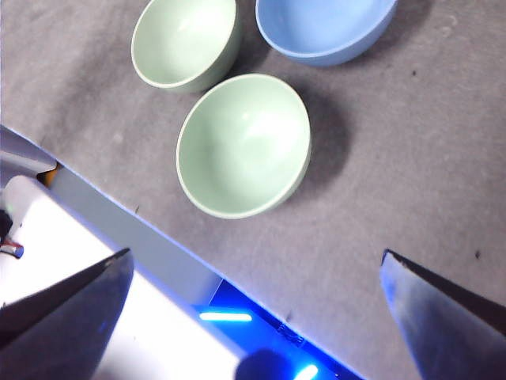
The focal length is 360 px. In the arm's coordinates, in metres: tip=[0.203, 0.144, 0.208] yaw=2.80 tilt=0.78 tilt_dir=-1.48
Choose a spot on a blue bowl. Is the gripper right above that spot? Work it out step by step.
Blue bowl: pixel (315, 32)
Going straight down, the gripper lands at: (344, 287)
Gap right in the picture ≈ -0.011 m
Gap up in the picture ≈ 0.261 m
Picture right, in the arm's axes = (cos(yaw), sin(yaw)) = (cos(2.80), sin(2.80)) = (-0.942, 0.335)
Picture up, in the arm's axes = (-sin(yaw), cos(yaw)) = (-0.335, -0.942)
Move = gap right · picture right + gap up · picture up = -0.011 · (-0.942, 0.335) + 0.261 · (-0.335, -0.942) = (-0.077, -0.250) m
Goal = tip + move = (0.203, 0.144) + (-0.077, -0.250) = (0.126, -0.106) m
Distance to move = √((-0.077)² + (-0.250)²) = 0.262 m
Lined up (within 0.02 m)? 0.262 ≥ 0.02, so no
